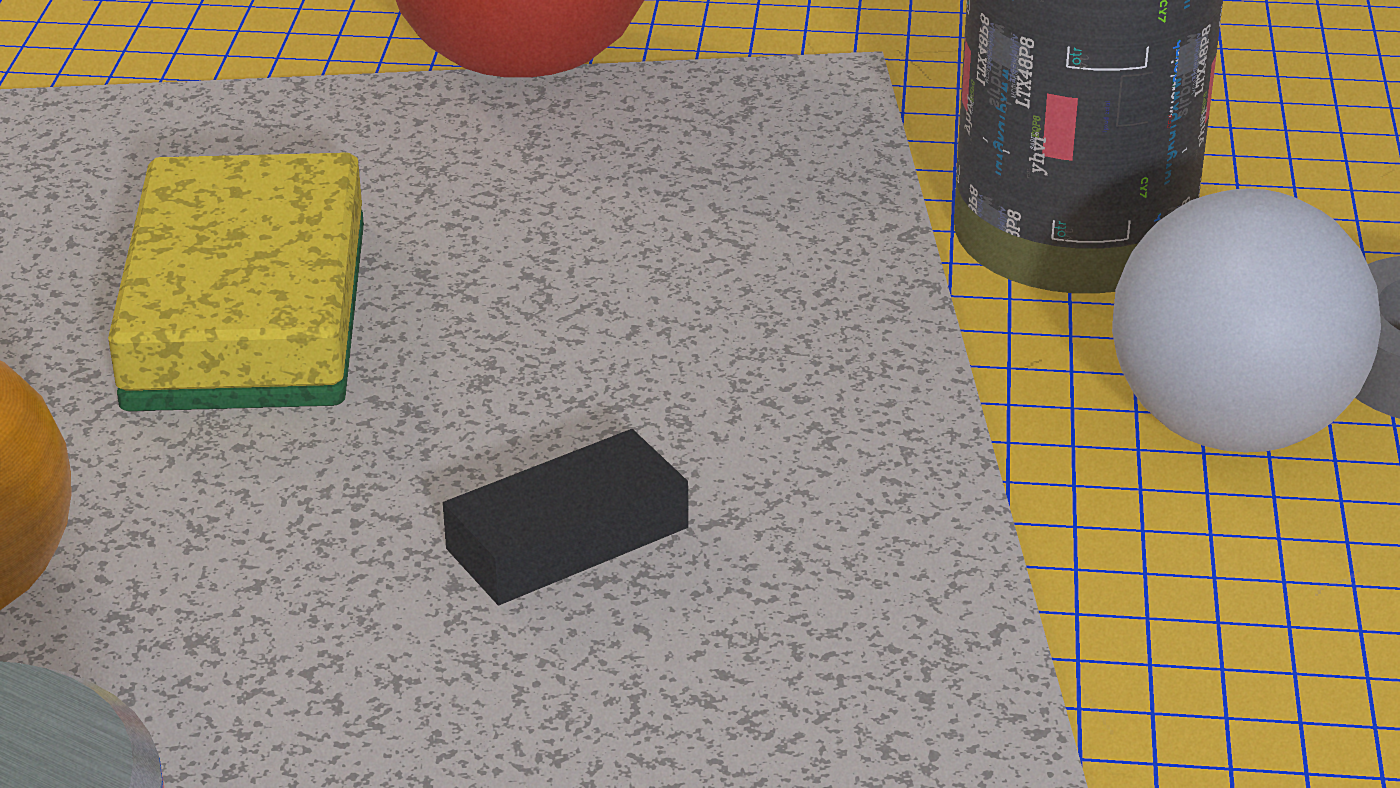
Could you check which is nearer to the camera, pixel column 134, row 69 or the ball at column 1246, row 320? The ball at column 1246, row 320.
Is the sponge at column 240, row 283 less than 1200 mm from the camera? Yes.
Along the viewing direction, how far away is pixel column 1350, row 228? About 791 mm.
What's the camera's distance to the block at column 565, row 516? About 658 mm.
Say the depth of pixel column 169, row 266. About 729 mm.
Say how far pixel column 284, row 158 is from the sponge at column 240, row 283. About 64 mm.
At what distance from the camera does pixel column 284, row 158 appear? About 774 mm.
From where this photo was taken, how far away is pixel column 1352, row 175? About 815 mm.
